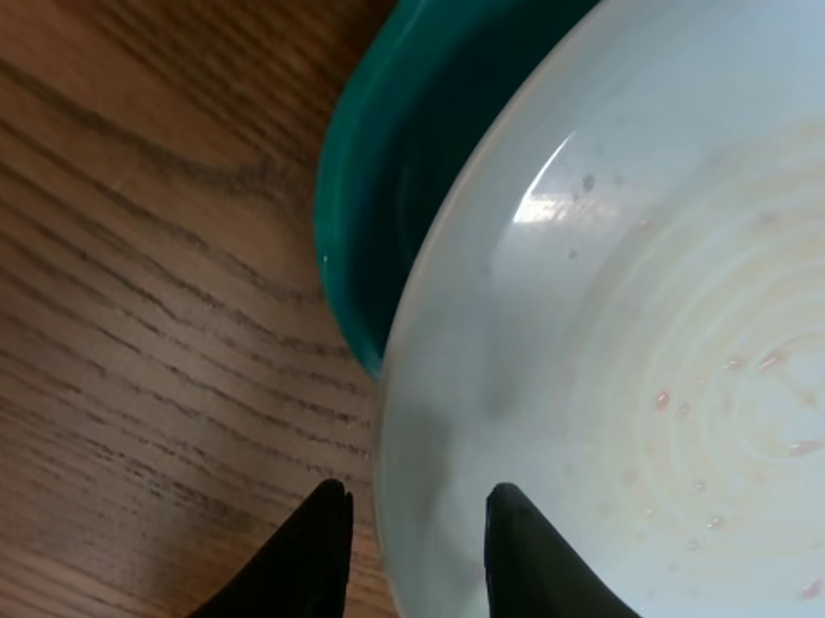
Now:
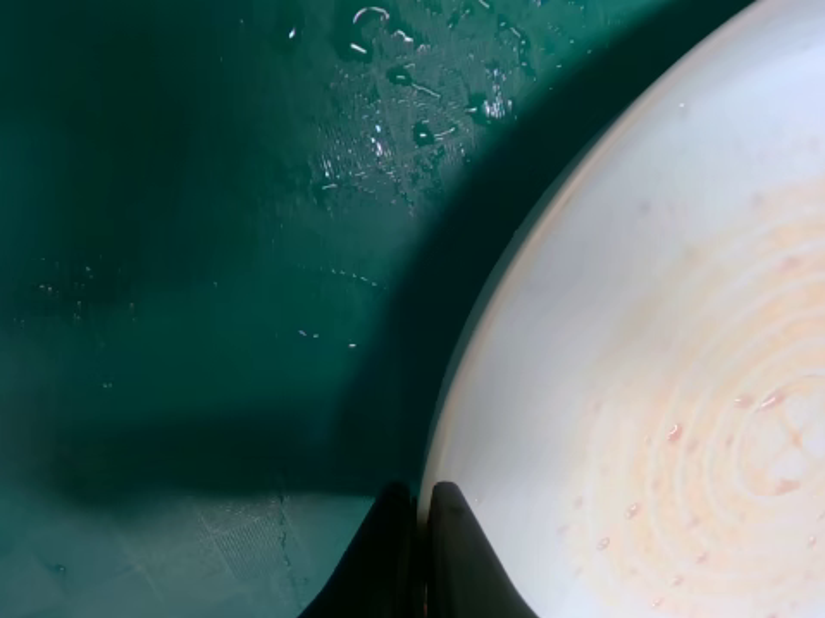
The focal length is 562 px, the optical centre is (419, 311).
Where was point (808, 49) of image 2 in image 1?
out of view
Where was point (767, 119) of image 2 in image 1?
out of view
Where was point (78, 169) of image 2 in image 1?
out of view
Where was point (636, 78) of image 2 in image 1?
out of view
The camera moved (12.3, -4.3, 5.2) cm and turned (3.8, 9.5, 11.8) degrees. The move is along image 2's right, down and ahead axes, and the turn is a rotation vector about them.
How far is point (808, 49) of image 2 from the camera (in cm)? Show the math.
In image 1: out of view, so can't triangulate
Depth ~ 9.3 cm
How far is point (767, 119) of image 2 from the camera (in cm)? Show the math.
In image 1: out of view, so can't triangulate
Depth ~ 9.4 cm
